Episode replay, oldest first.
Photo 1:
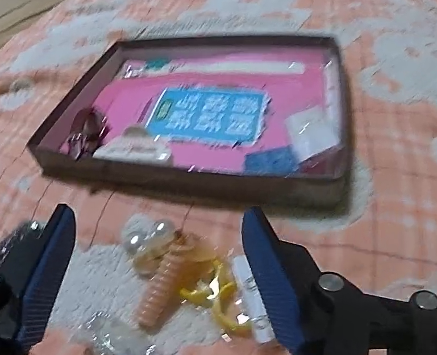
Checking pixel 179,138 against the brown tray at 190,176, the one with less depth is the brown tray at 190,176.
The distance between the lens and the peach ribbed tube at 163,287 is 23.6 cm.
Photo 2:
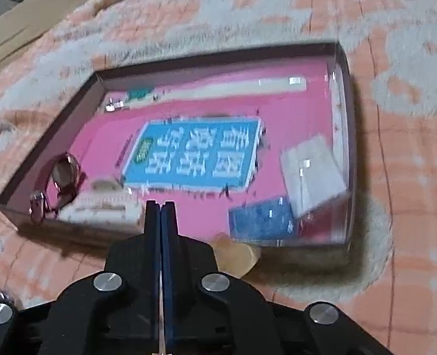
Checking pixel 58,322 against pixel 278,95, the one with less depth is pixel 58,322.
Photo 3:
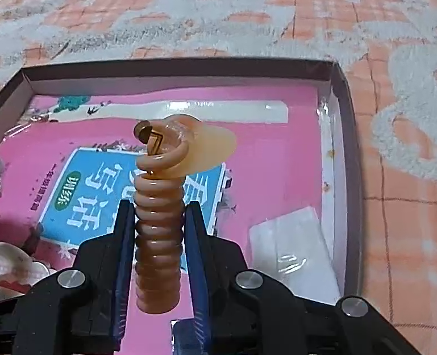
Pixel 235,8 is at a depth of 39.3 cm.
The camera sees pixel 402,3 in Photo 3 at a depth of 36.5 cm.
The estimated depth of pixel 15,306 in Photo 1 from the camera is 7.0 cm.
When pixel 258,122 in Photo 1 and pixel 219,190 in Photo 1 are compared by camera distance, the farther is pixel 258,122 in Photo 1.
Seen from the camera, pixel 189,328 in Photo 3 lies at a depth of 15.6 cm.
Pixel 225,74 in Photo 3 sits 27.6 cm from the camera.
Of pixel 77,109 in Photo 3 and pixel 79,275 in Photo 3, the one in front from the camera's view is pixel 79,275 in Photo 3.
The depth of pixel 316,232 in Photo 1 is 26.3 cm.
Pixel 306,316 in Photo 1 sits 7.9 cm from the camera.
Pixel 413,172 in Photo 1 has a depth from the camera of 27.6 cm.
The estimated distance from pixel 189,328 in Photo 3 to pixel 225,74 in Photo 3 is 19.7 cm.
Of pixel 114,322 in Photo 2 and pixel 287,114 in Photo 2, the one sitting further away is pixel 287,114 in Photo 2.
